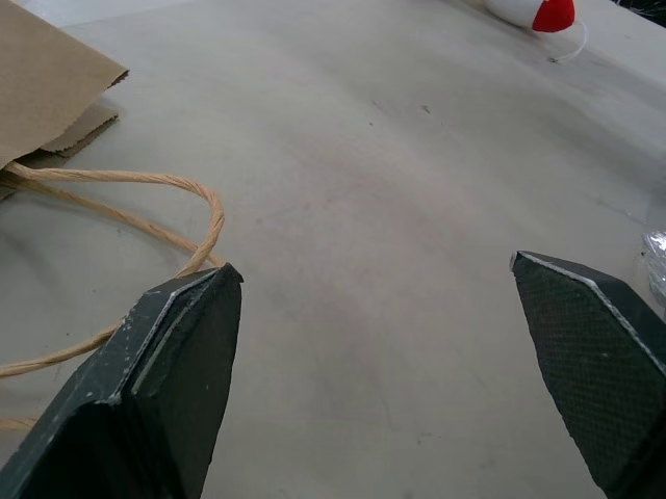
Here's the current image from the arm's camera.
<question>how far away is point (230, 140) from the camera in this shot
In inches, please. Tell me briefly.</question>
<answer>I'd say 7.8 inches.</answer>
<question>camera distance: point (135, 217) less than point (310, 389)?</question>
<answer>no</answer>
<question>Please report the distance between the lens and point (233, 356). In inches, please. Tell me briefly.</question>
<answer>Approximately 3.6 inches.</answer>
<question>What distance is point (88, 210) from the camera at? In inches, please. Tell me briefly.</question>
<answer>Its depth is about 6.0 inches.</answer>
